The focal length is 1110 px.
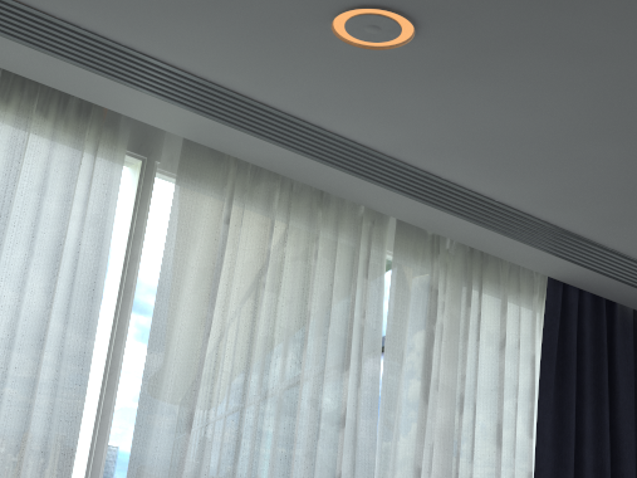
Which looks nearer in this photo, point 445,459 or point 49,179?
point 49,179

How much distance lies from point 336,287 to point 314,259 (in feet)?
0.63

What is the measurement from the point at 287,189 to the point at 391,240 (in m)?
0.76

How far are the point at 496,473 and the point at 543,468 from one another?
0.33 m

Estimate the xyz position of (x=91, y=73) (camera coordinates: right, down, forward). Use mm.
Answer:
(-783, -567, 3765)

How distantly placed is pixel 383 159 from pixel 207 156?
2.29ft

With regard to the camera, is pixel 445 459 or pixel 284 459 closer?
pixel 284 459

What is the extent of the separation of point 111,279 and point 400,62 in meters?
1.44

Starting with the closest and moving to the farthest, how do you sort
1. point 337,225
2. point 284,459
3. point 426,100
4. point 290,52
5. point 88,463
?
point 290,52 < point 426,100 < point 88,463 < point 284,459 < point 337,225

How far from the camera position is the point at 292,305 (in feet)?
14.7

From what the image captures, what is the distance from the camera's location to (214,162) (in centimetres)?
438

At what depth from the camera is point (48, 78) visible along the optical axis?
12.6ft

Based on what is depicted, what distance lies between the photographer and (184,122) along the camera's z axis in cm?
409

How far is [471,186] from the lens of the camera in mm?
4392

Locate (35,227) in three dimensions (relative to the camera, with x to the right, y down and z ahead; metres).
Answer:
(-0.99, -0.04, 3.88)

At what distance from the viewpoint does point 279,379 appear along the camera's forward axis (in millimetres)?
4409

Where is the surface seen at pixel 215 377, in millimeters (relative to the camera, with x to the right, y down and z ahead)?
(-384, 512, 4181)

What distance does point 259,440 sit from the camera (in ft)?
14.0

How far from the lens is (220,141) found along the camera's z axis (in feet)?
13.9

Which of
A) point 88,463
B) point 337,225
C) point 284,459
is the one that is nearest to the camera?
point 88,463

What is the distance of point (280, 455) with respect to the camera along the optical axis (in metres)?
4.30

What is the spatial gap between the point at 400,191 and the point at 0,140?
159 centimetres

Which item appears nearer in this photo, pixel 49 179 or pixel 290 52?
pixel 290 52
